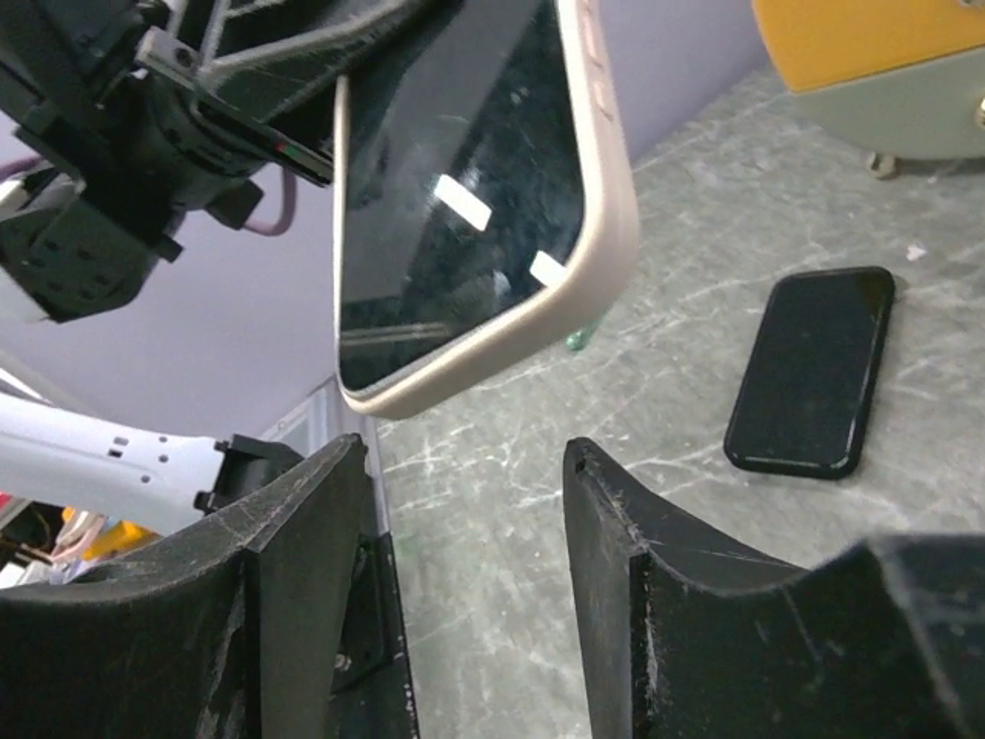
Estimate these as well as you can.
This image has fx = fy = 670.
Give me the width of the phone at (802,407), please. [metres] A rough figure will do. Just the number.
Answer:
0.08
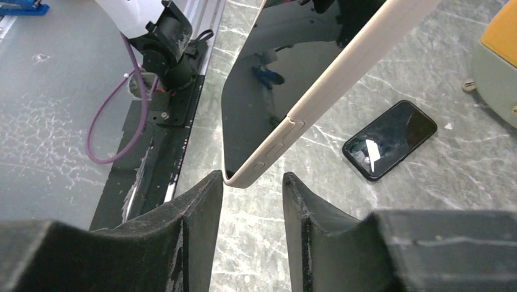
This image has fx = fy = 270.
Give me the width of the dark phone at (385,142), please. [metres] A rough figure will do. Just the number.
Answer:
0.08
